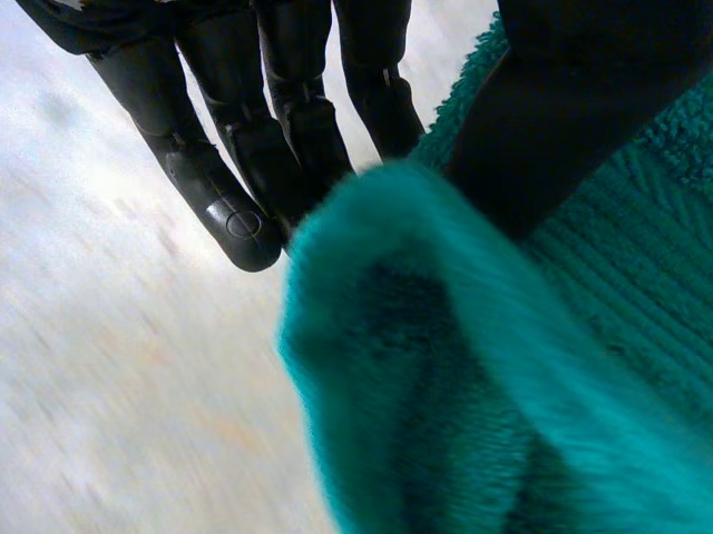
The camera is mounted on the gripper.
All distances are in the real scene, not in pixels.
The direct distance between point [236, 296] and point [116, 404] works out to 20 cm.
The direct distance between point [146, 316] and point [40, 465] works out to 21 cm.
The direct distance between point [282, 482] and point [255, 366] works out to 13 cm.
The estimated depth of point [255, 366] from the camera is 53 cm.
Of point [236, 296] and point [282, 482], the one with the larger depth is point [236, 296].
